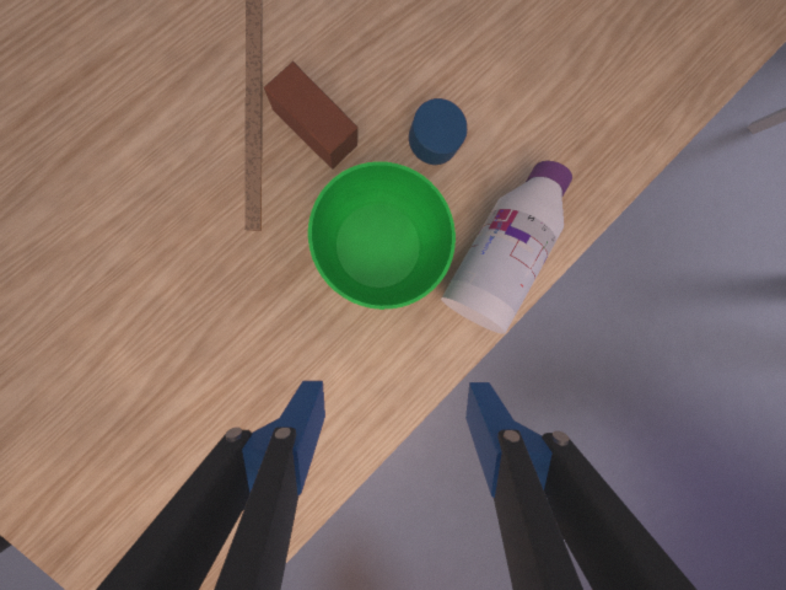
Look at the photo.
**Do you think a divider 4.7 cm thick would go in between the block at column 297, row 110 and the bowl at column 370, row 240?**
no

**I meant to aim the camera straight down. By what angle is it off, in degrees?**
8

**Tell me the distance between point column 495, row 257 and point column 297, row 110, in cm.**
16.9

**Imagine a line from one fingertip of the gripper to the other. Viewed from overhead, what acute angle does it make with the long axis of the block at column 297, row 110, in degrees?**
43

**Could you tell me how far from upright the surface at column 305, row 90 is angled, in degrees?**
90

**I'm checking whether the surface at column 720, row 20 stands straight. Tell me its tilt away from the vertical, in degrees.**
90

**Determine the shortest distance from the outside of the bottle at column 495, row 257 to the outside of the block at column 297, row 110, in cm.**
11.5

